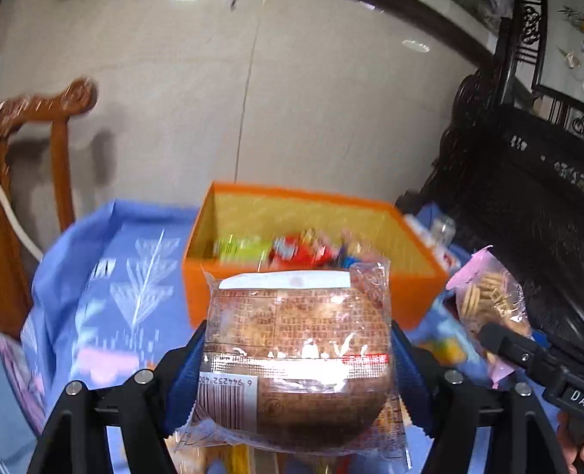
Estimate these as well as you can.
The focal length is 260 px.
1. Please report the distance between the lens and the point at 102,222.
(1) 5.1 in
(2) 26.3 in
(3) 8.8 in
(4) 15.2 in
4
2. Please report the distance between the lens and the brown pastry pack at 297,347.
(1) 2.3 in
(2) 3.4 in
2
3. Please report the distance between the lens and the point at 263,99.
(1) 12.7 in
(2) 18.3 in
2
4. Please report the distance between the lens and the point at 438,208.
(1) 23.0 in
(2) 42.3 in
1
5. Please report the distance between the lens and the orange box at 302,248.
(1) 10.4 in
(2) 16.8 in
2
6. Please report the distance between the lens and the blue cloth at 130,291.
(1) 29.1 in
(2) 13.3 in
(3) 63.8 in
2
